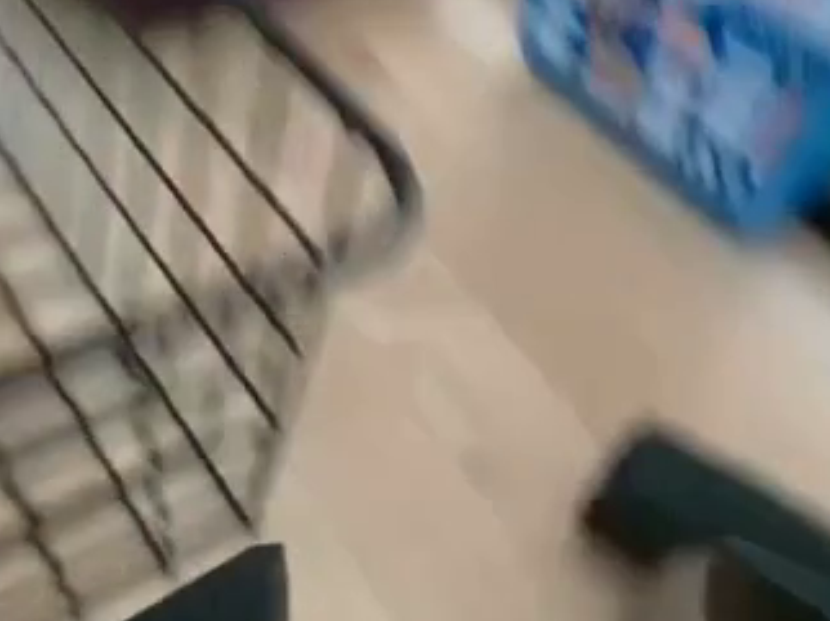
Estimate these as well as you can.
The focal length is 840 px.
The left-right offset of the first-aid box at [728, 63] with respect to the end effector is 4.2 inches to the right.
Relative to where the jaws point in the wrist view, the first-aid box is 3.0 inches up.
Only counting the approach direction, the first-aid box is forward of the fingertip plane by 9.5 inches.
